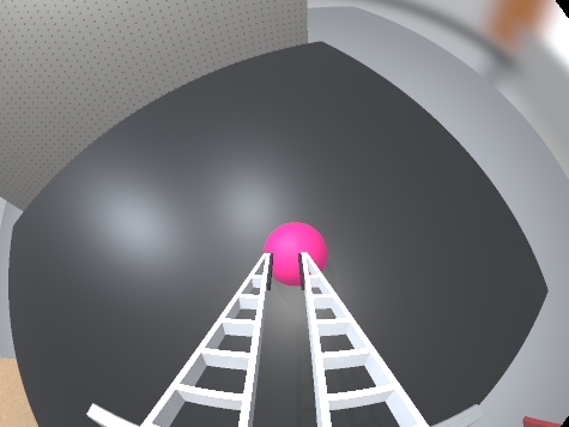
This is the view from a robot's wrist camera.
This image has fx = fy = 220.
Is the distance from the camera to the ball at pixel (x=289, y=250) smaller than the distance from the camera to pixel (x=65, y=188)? yes
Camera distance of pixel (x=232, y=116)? 31.5 centimeters
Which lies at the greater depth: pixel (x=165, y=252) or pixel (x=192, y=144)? pixel (x=192, y=144)
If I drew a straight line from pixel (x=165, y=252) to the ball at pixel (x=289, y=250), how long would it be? 15.6 centimeters
